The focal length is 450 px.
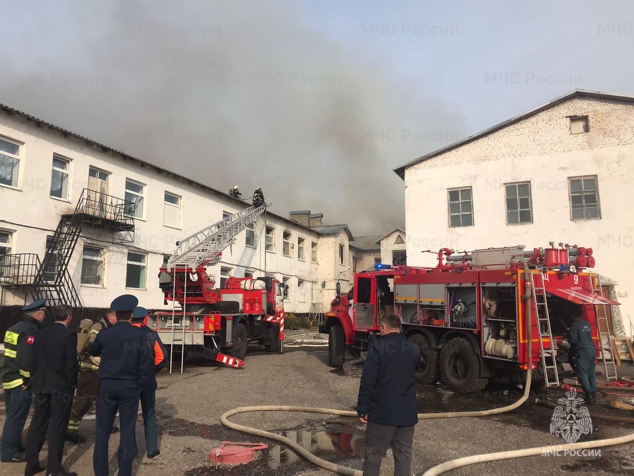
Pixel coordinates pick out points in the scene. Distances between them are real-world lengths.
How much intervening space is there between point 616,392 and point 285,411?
6472mm

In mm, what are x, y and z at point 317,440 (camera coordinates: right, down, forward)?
(3, 2628, 5910)

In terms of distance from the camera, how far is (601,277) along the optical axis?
16266 mm

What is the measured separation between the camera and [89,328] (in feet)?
20.9

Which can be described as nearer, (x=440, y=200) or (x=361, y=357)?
(x=361, y=357)

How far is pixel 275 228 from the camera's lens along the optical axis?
101 feet

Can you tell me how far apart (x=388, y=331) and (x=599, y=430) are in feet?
14.4

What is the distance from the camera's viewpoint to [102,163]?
18.2 metres

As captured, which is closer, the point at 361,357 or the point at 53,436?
the point at 53,436

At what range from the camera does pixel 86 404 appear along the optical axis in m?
5.74

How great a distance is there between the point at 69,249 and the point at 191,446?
12459mm

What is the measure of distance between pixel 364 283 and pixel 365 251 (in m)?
36.0

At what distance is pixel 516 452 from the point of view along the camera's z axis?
507 centimetres

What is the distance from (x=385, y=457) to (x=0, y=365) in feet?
37.0

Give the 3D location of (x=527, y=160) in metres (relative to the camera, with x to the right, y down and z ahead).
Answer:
(8.39, -3.11, 18.16)

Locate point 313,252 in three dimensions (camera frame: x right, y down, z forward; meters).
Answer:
(-0.30, 1.13, 36.53)

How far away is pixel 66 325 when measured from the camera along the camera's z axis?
16.6 ft

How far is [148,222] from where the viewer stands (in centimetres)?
2016

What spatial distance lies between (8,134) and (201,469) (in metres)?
14.4

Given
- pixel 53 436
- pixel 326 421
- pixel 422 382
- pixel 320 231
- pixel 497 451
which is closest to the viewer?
pixel 53 436

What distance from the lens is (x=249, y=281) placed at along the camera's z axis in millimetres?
14680

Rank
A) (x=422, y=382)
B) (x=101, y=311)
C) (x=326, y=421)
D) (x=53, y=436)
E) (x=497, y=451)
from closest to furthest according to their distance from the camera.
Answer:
(x=53, y=436) < (x=497, y=451) < (x=326, y=421) < (x=422, y=382) < (x=101, y=311)

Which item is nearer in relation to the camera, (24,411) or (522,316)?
(24,411)
